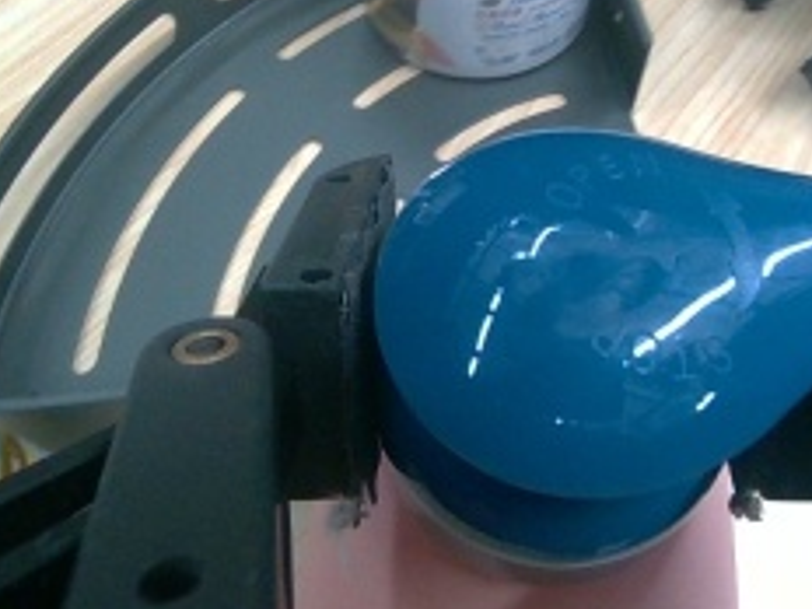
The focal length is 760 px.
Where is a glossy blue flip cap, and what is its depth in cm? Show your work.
Pixel: (631, 288)
Endpoints: (626, 496), (693, 156)
Size in pixels = √((693 - 626)² + (496 - 156)²) = 347 px
Actual size ≈ 3.6 cm
Distance = focal length · actual size / size in pixels = 760 · 3.6 / 347 = 7.9 cm
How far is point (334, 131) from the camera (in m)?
0.283
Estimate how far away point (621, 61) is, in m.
0.291
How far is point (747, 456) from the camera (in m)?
0.084
